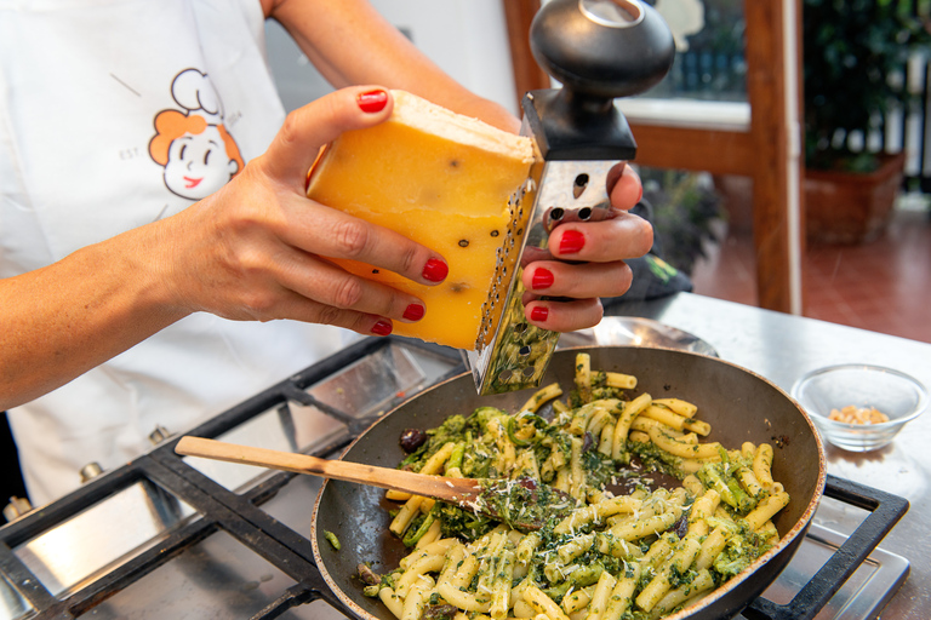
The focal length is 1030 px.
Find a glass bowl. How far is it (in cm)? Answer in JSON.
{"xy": [860, 395], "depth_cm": 77.1}
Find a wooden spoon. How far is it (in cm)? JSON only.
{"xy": [382, 476], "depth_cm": 67.2}
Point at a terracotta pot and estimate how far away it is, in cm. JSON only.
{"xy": [851, 202], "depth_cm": 208.0}
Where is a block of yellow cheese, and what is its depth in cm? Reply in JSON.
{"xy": [430, 202], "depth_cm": 56.7}
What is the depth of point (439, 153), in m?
0.548
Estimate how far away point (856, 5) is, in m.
1.938
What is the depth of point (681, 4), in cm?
146.8
